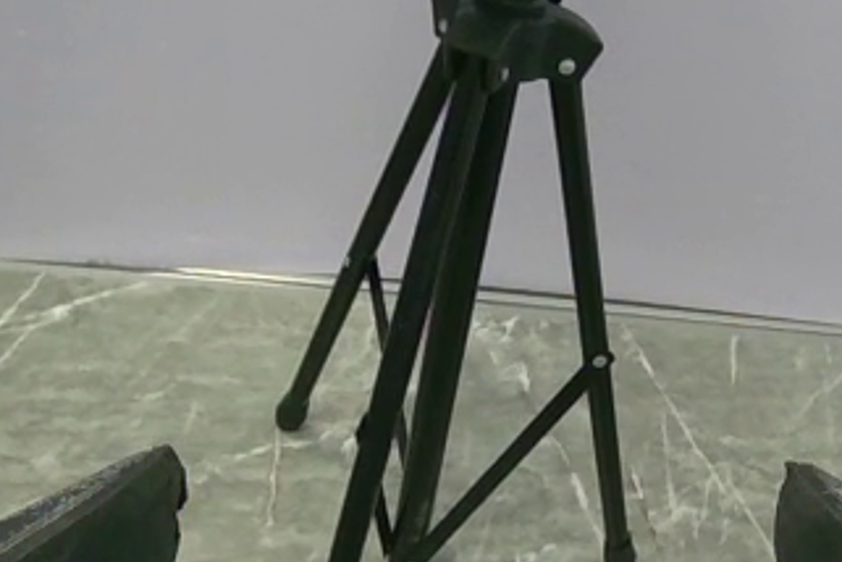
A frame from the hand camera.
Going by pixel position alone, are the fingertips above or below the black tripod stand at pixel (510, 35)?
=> Below.
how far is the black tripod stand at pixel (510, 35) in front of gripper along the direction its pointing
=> 23.9 centimetres.
